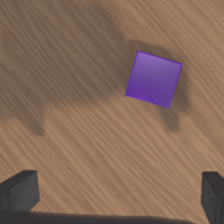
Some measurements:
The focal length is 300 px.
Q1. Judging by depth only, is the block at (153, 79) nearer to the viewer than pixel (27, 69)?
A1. yes

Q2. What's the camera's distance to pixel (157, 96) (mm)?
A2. Pixel (157, 96) sits about 204mm away.

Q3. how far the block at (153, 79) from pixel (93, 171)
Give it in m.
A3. Around 0.095m.

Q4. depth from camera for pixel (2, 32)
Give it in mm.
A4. The camera is 245mm from pixel (2, 32).

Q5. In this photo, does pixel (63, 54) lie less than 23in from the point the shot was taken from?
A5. yes

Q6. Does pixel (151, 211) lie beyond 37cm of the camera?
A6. no

